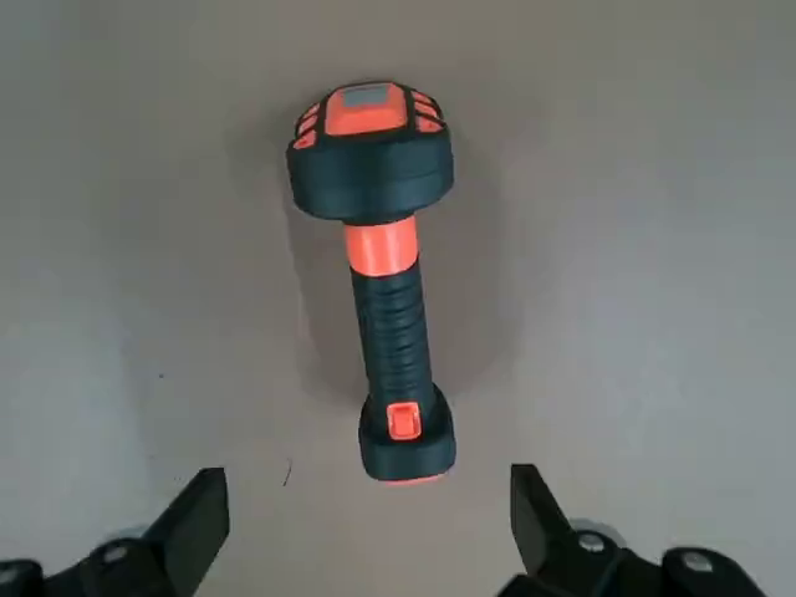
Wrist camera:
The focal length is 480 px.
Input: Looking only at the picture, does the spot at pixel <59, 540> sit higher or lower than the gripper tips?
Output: lower
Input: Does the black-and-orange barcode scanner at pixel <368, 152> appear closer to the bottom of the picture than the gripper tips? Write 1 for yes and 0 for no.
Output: 0
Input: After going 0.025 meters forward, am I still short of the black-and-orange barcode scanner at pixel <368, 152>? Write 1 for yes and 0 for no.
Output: 1
